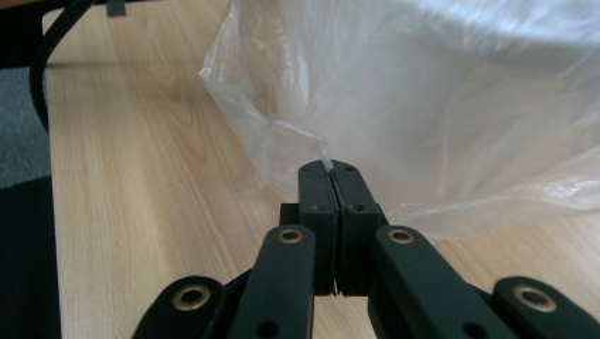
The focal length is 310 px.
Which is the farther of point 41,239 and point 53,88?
point 53,88

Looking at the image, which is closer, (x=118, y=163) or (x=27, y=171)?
(x=118, y=163)

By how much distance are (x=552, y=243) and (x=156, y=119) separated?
1.042ft

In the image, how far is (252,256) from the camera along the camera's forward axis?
18.8 centimetres

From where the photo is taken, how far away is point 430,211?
0.198m

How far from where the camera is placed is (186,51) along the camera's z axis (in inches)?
13.07

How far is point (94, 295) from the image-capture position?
165 millimetres

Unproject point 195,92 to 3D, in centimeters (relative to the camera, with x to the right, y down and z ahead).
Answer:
(-9.7, -7.2, 28.8)

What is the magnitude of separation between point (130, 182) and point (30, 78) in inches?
6.58

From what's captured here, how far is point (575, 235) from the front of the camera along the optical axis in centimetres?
22.3

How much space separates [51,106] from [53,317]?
169 millimetres

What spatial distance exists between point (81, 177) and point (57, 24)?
0.181 metres

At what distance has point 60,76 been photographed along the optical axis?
0.284 meters

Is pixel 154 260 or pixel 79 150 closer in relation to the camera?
pixel 154 260

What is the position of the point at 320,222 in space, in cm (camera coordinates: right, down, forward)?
(0.5, 1.3, 7.7)

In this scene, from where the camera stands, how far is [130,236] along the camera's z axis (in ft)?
0.619

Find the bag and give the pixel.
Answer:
(453, 120)

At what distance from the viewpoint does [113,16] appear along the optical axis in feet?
1.204
